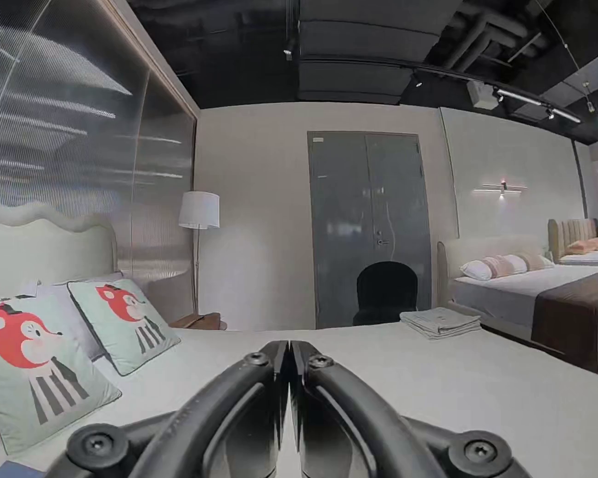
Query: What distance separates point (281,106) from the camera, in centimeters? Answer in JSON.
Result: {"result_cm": 297.4}
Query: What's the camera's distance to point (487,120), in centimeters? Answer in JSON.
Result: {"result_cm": 301.0}
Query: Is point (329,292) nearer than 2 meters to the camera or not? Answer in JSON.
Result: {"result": false}
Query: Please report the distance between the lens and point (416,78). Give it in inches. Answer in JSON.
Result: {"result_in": 84.4}
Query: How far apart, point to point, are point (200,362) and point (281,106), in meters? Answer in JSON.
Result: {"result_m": 2.984}
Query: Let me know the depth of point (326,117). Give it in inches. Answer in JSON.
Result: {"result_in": 117.0}
